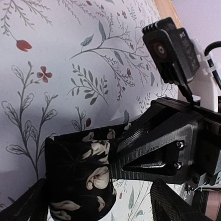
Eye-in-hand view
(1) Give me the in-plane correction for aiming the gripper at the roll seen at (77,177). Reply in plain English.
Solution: It needs 1 centimeter left and 2 centimeters up.
